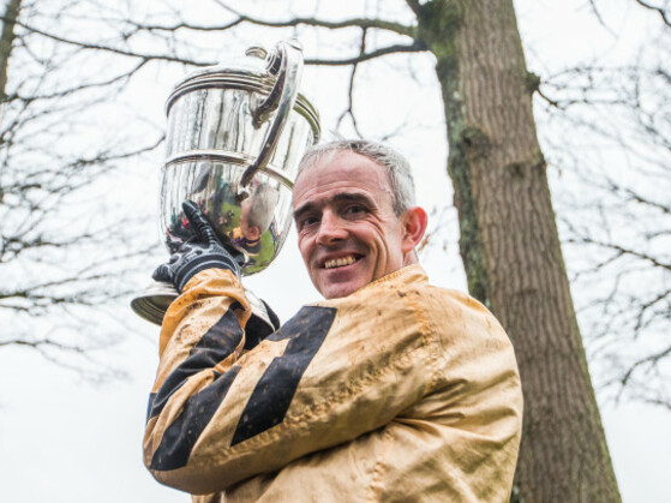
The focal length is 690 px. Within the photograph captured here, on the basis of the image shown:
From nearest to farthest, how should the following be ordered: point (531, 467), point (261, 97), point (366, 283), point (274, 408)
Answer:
point (274, 408)
point (366, 283)
point (261, 97)
point (531, 467)

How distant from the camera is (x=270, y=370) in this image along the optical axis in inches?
47.3

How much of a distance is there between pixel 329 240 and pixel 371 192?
15 cm

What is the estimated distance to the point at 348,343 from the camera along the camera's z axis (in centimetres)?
121

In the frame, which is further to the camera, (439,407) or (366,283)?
(366,283)

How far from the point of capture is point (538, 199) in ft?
9.51

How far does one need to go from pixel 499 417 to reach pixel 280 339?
438mm

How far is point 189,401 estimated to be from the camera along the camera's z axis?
1236 millimetres

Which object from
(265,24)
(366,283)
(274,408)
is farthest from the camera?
(265,24)

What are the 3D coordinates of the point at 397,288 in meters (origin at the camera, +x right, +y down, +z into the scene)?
(0.12, 0.07, 1.29)

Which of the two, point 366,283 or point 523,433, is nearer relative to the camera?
point 366,283

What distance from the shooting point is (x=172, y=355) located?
1.35 meters

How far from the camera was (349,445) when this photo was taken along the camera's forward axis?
1206mm

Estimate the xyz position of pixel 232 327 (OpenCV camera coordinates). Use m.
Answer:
(-0.21, 0.16, 1.43)

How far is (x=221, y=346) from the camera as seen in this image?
1.38m

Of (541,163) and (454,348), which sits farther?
(541,163)

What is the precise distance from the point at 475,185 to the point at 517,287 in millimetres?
507

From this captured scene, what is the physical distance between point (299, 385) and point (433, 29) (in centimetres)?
270

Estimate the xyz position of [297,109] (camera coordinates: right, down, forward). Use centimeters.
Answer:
(-11, -42, 205)

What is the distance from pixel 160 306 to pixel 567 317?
164 centimetres

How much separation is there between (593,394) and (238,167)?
1.60 m

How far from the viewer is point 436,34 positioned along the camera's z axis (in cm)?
343

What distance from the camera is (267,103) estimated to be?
1877 millimetres
